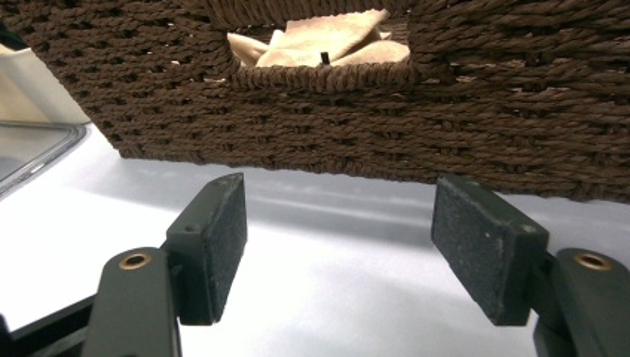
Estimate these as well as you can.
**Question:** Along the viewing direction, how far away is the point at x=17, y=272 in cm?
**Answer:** 17.5 cm.

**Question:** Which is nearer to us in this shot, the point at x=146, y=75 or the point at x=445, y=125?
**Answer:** The point at x=445, y=125.

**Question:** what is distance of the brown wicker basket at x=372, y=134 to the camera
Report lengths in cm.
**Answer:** 15.3 cm.

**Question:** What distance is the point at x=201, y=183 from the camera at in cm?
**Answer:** 20.1 cm.

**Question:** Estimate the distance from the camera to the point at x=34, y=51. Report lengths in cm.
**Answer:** 19.6 cm.

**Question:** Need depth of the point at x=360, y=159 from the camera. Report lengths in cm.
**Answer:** 16.6 cm.

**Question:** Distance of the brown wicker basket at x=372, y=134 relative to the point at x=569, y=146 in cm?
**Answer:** 7.7 cm.

